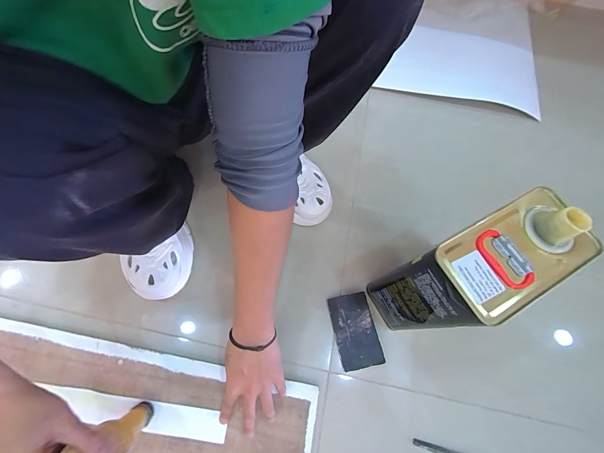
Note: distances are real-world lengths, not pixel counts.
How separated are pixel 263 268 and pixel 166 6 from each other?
8.72 inches

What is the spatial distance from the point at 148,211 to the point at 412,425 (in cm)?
47.9

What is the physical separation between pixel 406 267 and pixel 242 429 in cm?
32.9

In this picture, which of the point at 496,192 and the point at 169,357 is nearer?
the point at 169,357

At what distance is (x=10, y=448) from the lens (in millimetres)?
260

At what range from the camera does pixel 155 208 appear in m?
0.33

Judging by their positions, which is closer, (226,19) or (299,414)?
(226,19)

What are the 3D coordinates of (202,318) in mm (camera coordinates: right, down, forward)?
(-165, 153, 495)

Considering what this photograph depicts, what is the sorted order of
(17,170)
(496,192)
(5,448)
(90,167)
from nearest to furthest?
(17,170), (90,167), (5,448), (496,192)

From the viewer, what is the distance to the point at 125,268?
472 millimetres

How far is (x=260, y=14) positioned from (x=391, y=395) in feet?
1.70

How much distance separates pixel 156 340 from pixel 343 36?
0.49m

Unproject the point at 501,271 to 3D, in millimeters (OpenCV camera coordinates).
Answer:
(196, 44, 307)

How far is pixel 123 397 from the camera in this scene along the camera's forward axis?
1.440ft

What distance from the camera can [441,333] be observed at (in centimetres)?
51.1

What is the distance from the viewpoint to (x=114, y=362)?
45.3cm

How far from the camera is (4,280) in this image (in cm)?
48.9

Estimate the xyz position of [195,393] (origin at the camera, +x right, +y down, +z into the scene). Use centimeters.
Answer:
(-16.0, 25.0, 44.8)

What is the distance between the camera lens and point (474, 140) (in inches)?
28.98

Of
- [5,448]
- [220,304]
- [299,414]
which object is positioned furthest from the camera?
[220,304]

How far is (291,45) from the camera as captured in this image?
0.18 metres

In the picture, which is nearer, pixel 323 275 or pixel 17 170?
pixel 17 170

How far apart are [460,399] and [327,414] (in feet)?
0.69
